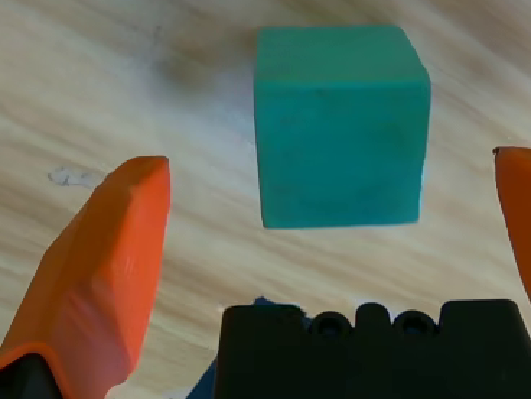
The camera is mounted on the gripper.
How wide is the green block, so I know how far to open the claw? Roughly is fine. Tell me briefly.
4 cm or so.
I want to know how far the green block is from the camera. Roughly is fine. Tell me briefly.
I'd say 13 cm.
